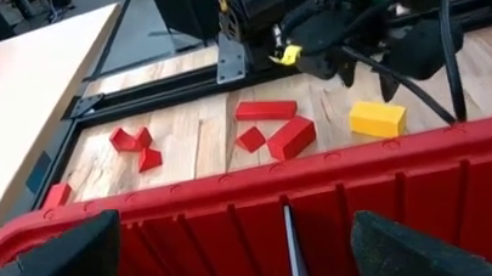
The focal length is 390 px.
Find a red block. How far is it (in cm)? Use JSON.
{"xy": [290, 139], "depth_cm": 51.5}
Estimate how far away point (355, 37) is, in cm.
37.7
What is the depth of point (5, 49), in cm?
117.2
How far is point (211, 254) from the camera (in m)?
0.272
